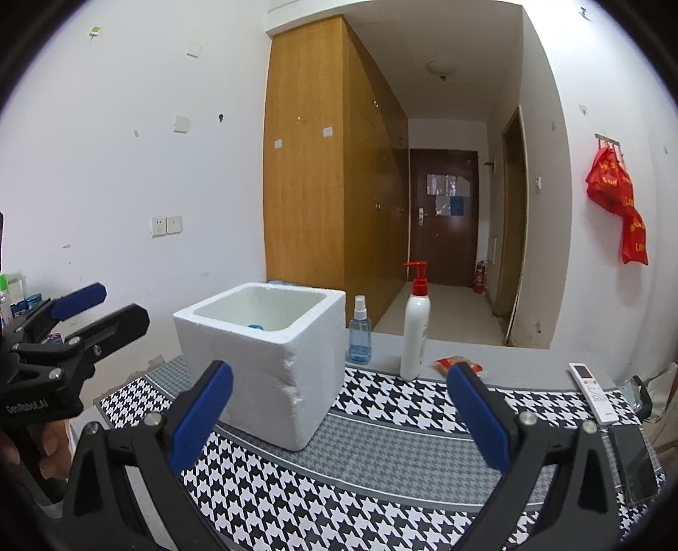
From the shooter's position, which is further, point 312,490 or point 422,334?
point 422,334

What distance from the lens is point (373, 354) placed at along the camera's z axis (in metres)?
0.510

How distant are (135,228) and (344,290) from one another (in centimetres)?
121.4

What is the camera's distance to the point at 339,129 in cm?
132.1

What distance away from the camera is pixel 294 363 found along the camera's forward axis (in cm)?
24.1

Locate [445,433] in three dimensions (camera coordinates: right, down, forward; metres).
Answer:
(0.143, 0.196, 0.291)

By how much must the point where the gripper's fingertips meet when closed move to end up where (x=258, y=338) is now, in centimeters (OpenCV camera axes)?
(-7.8, 1.1, 10.4)

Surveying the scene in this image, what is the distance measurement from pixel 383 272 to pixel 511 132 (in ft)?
6.435

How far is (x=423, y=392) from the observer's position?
0.384 meters

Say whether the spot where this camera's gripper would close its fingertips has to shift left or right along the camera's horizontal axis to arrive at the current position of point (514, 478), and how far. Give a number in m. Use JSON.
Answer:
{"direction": "right", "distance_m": 0.043}

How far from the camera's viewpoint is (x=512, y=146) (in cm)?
192.5

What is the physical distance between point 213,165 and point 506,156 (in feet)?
8.699

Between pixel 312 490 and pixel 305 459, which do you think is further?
pixel 305 459

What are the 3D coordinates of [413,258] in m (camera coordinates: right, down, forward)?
(1.124, -0.452, 3.833)

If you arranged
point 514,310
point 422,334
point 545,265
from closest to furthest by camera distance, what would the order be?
point 422,334 → point 545,265 → point 514,310

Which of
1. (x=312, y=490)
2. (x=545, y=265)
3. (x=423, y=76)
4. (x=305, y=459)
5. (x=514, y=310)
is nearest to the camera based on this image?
(x=312, y=490)

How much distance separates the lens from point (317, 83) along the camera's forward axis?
127.5cm

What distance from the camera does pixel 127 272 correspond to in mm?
846

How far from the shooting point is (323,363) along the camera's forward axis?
1.037ft

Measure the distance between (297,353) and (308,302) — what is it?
148 millimetres

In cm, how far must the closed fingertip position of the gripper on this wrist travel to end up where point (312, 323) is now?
14.8

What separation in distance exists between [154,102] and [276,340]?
1338mm

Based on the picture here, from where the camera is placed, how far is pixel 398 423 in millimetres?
321

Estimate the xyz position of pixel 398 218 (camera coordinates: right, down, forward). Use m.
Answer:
(0.706, -0.832, 2.980)

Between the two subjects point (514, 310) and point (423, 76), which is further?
point (423, 76)

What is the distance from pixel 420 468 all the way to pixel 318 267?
1433 millimetres

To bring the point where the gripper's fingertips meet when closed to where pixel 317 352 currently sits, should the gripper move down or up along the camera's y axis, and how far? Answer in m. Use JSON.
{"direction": "down", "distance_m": 0.037}
